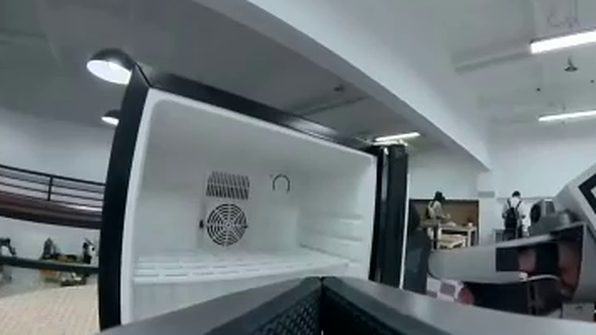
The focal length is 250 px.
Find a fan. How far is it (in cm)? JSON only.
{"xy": [228, 223], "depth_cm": 46.1}
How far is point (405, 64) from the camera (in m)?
2.443
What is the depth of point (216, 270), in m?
0.308
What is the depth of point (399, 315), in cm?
7.3
